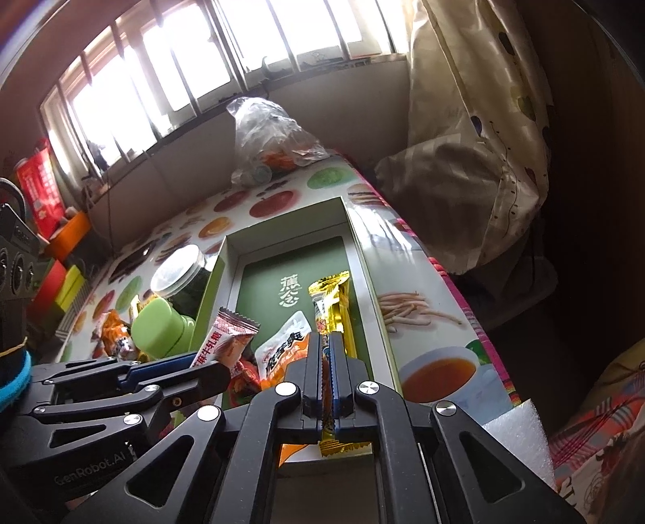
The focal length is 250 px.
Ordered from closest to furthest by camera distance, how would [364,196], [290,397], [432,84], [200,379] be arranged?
[290,397]
[200,379]
[364,196]
[432,84]

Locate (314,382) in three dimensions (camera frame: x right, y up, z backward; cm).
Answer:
(-0.2, -3.9, -8.4)

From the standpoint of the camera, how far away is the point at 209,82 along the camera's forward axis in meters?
0.510

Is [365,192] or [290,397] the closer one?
[290,397]

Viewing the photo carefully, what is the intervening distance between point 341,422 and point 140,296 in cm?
42.0

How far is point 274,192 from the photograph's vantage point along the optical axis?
452mm

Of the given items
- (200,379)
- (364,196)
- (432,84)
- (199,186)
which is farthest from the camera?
(199,186)

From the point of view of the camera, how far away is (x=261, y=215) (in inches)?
15.40

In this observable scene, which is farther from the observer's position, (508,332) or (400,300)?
(508,332)

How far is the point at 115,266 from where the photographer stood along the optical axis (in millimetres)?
535

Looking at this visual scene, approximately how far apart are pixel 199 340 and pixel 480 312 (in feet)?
1.814

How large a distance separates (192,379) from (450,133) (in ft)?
2.137

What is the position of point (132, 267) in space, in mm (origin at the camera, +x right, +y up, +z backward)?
(-442, 16, -458)

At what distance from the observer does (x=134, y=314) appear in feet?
0.882

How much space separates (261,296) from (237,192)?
388 mm

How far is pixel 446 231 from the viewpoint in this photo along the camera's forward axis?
19.43 inches

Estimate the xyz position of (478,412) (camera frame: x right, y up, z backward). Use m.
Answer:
(0.092, -0.081, -0.108)

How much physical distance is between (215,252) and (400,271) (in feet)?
0.878

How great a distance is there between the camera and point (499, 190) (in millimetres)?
391

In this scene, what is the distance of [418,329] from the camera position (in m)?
0.164

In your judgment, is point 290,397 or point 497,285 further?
point 497,285

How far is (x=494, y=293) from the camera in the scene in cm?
47.4

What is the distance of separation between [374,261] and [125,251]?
2.444 ft
